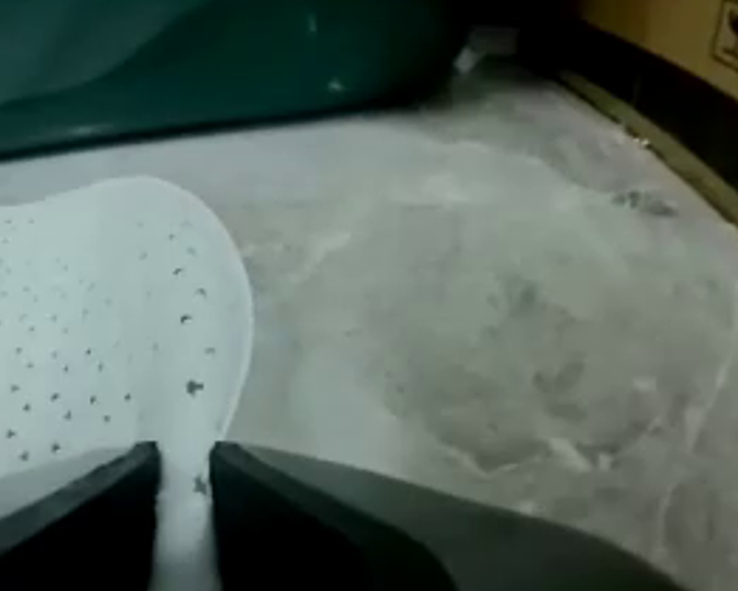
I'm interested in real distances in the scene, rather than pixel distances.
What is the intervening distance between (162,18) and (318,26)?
0.12 meters

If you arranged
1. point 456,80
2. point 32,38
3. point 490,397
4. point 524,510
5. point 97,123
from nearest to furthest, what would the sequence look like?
point 524,510
point 490,397
point 32,38
point 97,123
point 456,80

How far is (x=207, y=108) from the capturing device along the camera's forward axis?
12.77 inches

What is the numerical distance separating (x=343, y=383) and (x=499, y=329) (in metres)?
0.08

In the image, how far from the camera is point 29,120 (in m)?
0.27

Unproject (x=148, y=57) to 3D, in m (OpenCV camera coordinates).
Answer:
(-0.160, -0.188, 0.272)

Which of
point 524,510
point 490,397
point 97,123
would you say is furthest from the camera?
point 97,123

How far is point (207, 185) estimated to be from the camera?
28.4cm

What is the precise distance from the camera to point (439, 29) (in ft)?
1.17

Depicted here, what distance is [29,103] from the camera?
0.26 metres

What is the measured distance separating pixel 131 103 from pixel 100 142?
0.06 metres

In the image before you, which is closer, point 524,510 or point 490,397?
point 524,510

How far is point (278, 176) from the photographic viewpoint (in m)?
0.30

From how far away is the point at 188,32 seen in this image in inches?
10.55

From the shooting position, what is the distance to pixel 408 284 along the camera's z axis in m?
0.23

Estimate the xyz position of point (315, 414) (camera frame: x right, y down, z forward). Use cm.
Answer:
(-1.9, 4.7, 17.0)

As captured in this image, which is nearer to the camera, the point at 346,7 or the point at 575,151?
the point at 346,7

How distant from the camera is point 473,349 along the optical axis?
20.2 cm

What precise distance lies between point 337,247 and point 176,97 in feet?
0.66

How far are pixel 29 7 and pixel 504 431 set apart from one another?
0.40m

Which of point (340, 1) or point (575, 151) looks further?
point (575, 151)

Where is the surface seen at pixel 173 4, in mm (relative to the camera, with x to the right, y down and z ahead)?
(-126, -215, 248)

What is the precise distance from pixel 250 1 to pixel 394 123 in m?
0.16
